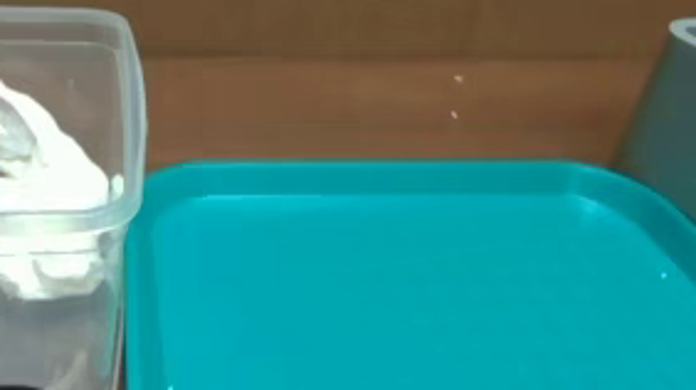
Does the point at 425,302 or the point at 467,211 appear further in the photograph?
the point at 467,211

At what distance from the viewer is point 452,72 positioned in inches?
25.65

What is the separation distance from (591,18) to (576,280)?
332 mm

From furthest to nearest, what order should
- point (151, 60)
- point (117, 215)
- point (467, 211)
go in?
point (151, 60)
point (467, 211)
point (117, 215)

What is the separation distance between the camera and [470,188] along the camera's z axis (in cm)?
48.6

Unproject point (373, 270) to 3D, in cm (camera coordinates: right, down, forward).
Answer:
(1.1, 3.7, 41.0)

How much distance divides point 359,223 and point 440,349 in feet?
0.318

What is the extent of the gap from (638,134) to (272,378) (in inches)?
11.40

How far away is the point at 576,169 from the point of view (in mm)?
501

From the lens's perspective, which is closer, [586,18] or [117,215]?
[117,215]

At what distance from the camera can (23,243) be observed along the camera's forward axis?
23.6 centimetres

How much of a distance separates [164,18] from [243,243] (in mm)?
256

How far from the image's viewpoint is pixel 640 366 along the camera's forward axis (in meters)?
0.382

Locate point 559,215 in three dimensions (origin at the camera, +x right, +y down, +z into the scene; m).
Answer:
(0.116, 0.012, 0.482)

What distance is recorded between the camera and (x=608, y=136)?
1.931ft

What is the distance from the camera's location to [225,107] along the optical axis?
54.7 cm

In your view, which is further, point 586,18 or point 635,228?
point 586,18

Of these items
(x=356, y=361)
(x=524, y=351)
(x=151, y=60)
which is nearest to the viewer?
(x=356, y=361)

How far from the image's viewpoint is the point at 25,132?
36.3cm

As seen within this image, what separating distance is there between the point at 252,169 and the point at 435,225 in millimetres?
104

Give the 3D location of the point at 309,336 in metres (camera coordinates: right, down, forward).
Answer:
(-0.018, 0.063, 0.361)

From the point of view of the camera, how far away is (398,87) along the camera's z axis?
0.615m

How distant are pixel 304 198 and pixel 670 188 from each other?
0.677ft
